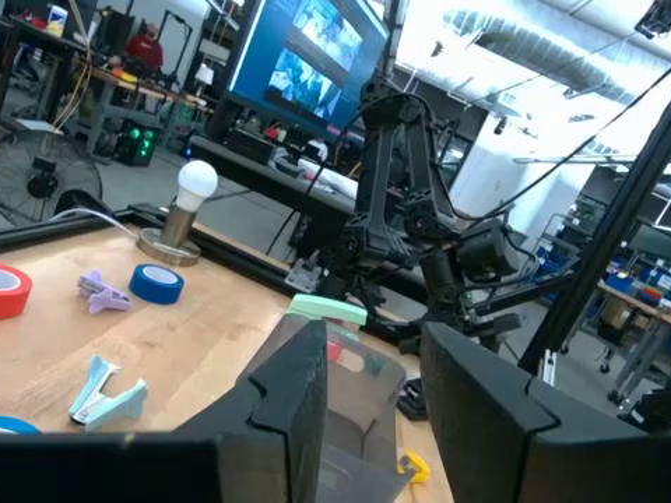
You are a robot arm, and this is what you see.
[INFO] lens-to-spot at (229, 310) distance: 61.4cm
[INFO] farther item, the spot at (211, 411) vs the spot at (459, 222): The spot at (459, 222)
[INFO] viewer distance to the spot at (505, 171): 491.3cm
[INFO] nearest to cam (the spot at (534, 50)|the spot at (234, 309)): The spot at (234, 309)
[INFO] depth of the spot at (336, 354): 48.1cm
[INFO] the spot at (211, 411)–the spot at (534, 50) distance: 472.2cm
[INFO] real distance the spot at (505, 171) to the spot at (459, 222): 461.4cm
